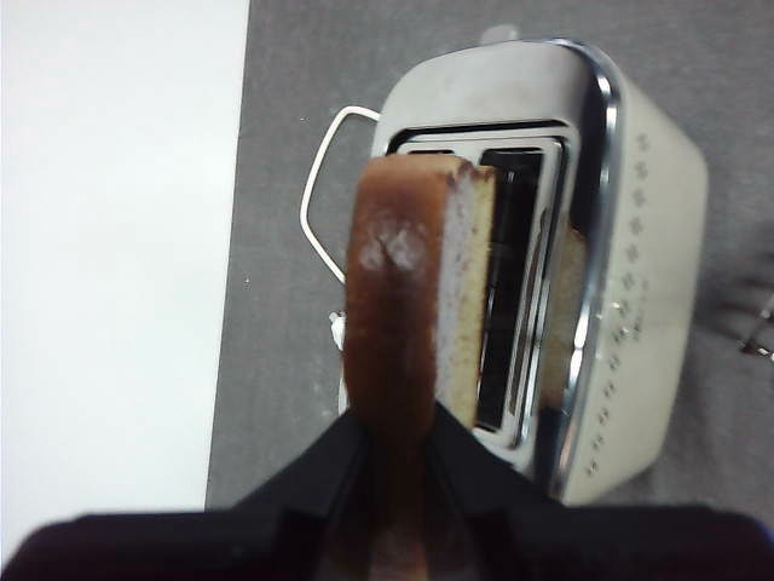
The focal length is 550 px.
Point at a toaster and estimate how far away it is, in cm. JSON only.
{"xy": [595, 248], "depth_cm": 24.5}
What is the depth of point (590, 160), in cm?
24.8
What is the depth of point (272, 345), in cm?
69.8
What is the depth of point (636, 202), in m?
0.263
